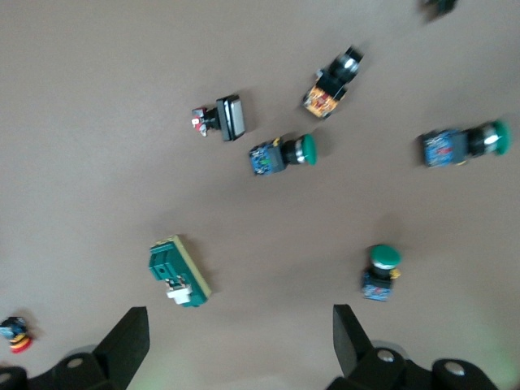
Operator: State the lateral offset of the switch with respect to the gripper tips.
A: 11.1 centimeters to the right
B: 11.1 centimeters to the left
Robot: B
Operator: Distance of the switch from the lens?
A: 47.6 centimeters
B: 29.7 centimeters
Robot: A
